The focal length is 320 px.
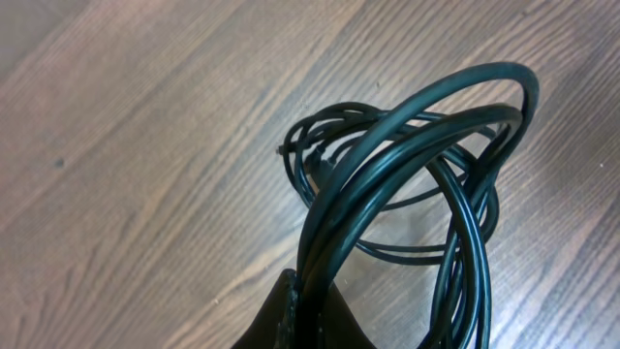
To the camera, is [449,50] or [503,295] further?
[449,50]

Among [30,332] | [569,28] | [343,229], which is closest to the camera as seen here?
[343,229]

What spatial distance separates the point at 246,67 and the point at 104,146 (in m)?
0.174

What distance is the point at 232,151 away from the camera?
0.309 meters

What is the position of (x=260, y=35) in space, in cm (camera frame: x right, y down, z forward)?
(-5.4, -14.7, 33.1)

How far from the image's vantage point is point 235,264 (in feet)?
0.939

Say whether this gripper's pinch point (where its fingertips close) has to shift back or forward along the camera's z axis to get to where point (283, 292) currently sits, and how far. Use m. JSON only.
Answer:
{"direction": "back", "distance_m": 0.019}

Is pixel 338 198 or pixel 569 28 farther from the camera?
pixel 569 28

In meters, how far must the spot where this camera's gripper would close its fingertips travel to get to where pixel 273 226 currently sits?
0.196

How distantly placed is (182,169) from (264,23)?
175 mm

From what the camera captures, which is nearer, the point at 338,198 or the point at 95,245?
the point at 338,198

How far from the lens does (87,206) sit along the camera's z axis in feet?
1.055

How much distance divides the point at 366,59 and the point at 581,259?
247 millimetres

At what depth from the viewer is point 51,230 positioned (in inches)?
12.71

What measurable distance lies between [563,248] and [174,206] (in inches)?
13.42

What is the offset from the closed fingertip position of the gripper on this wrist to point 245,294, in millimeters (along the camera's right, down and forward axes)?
(-57, 72, 184)

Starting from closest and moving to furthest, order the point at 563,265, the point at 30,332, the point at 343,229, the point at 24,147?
the point at 343,229 < the point at 563,265 < the point at 30,332 < the point at 24,147

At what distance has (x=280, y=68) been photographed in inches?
12.56

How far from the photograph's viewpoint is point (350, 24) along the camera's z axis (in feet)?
1.039

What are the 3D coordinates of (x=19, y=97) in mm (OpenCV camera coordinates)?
(-339, -90, 364)

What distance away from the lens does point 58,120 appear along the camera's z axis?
349 mm

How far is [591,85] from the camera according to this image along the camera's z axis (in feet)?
0.885

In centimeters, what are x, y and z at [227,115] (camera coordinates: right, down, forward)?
(-8.4, -5.9, 31.7)

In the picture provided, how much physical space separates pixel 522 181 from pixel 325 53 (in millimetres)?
213

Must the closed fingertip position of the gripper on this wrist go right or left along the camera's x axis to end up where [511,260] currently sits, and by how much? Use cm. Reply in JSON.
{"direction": "right", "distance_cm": 16.3}

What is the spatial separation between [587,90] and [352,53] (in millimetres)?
208

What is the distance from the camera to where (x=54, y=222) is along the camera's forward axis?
0.324 metres
